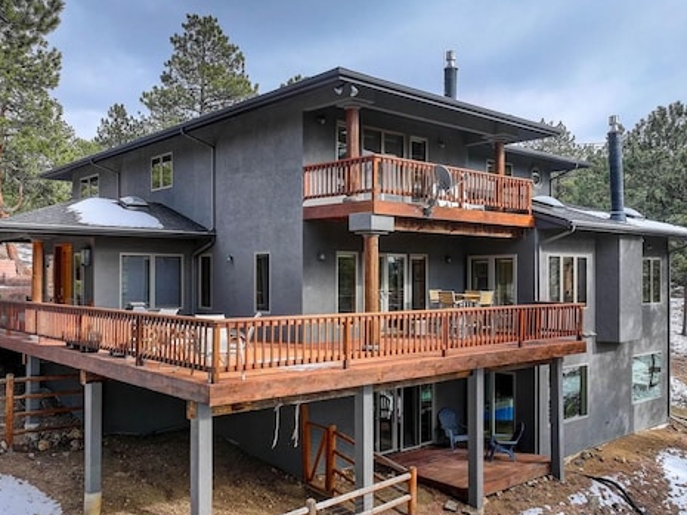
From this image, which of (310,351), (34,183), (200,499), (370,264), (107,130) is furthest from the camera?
(107,130)

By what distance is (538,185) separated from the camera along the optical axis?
20.9 m

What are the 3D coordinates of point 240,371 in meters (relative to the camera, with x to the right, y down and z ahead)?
(-1.44, 1.58, 7.54)

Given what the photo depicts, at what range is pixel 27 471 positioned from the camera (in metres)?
11.0

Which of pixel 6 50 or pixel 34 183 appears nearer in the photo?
pixel 6 50

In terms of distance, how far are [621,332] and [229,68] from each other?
29.6 metres

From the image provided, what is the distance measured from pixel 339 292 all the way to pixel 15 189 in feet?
91.8

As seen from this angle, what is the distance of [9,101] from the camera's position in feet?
89.7

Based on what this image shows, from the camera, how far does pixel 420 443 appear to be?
47.1ft

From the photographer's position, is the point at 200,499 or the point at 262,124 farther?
the point at 262,124

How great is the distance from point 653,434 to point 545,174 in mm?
9687

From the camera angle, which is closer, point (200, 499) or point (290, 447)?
point (200, 499)

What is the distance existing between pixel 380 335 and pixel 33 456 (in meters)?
8.31

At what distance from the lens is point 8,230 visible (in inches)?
482

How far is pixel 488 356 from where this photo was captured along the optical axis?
1078 cm

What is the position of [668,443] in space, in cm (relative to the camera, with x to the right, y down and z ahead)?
(949, 545, 1607)

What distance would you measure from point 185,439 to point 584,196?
2940 centimetres

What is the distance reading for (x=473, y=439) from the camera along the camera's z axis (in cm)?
1086

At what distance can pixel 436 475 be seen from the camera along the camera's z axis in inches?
474

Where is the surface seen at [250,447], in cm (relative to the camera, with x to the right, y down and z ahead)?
(-231, 473, 1342)

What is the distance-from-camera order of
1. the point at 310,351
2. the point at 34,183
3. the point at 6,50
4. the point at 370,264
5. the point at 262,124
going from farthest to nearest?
the point at 34,183 → the point at 6,50 → the point at 262,124 → the point at 370,264 → the point at 310,351

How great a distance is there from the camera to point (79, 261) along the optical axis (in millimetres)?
15178

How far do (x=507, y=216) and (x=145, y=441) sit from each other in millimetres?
10573
